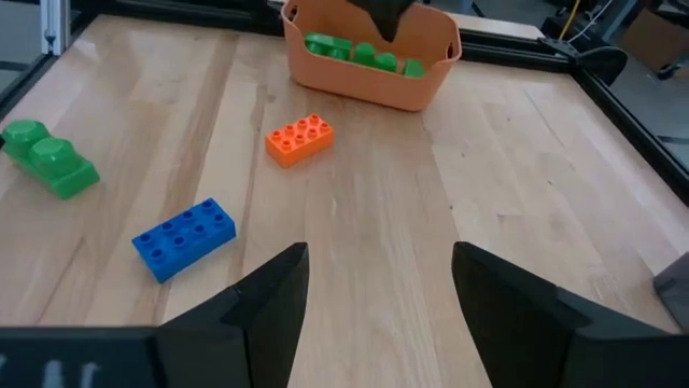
Question: How long is it, the orange block at (303, 138)?
[A] 113 millimetres [B] 66 millimetres [C] 194 millimetres
Answer: B

Question: please estimate depth for the orange block at (303, 138)
[A] 1272 millimetres [B] 652 millimetres [C] 334 millimetres [D] 171 millimetres
Answer: C

Question: What's the grasp width for the blue block at (197, 231)?
[A] 23 millimetres [B] 35 millimetres [C] 51 millimetres
Answer: B

Question: Planning a pinch grasp on the green block at (41, 152): how wide is it?
[A] 36 millimetres [B] 21 millimetres [C] 104 millimetres [D] 61 millimetres
Answer: A

